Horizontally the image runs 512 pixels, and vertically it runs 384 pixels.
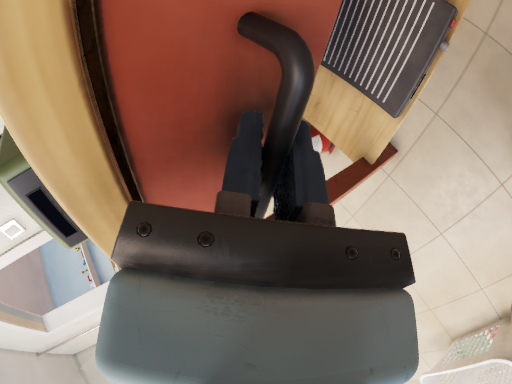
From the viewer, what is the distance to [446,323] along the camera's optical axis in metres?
0.809

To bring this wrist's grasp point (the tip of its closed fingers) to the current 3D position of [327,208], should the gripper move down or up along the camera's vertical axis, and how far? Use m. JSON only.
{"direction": "down", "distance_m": 0.033}

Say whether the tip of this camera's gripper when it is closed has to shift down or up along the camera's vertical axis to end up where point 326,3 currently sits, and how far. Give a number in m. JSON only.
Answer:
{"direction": "up", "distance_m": 0.067}

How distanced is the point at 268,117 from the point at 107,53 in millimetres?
99

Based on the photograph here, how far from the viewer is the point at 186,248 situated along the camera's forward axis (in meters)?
0.061

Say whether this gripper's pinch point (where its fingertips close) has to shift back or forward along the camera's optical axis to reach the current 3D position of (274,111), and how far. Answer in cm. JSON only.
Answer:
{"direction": "back", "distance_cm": 4.2}

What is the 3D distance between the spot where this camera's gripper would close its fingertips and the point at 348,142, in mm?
699

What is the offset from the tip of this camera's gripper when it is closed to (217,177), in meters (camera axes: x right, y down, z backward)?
(-0.032, 0.018, -0.026)

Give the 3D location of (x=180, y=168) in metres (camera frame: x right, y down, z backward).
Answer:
(-0.040, -0.013, -0.124)

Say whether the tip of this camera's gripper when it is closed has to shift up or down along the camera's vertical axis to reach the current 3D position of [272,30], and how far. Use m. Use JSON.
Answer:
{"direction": "up", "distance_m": 0.028}

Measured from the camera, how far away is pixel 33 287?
1823 mm

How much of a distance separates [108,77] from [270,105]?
0.090 meters

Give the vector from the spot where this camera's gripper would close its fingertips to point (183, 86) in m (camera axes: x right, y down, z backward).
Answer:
(-0.036, -0.015, 0.041)

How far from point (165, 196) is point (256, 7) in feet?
0.357

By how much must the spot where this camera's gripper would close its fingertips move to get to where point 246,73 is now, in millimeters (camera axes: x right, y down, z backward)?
(-12, -28, 26)

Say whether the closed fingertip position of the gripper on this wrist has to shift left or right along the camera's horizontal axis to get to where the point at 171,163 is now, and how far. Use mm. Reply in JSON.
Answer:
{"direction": "left", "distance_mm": 50}

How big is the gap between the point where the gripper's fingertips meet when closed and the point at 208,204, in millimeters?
71

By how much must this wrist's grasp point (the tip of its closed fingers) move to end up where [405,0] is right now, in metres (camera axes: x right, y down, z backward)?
(0.331, -0.407, -0.217)

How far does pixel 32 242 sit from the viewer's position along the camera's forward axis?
0.631 m

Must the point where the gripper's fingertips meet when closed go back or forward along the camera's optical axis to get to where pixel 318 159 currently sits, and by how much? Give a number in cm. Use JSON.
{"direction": "back", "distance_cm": 3.0}
